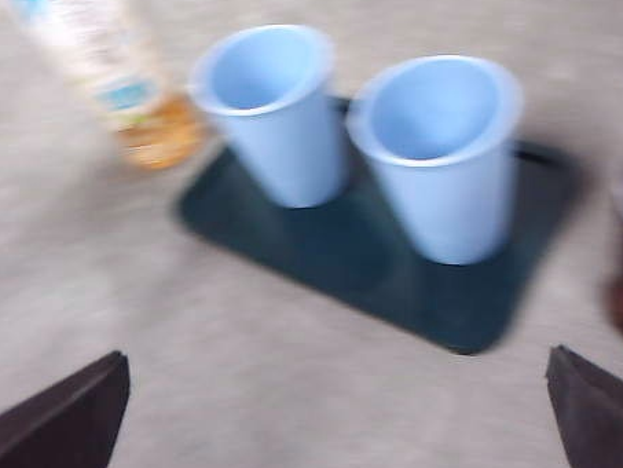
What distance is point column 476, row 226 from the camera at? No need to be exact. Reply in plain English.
I'd say 36 cm.

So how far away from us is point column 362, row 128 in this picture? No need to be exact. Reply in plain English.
The depth is 33 cm.

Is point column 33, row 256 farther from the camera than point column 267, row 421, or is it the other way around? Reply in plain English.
It's point column 33, row 256.

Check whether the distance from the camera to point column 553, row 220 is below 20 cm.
No

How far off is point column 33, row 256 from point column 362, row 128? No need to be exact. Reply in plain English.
It comes to 31 cm.

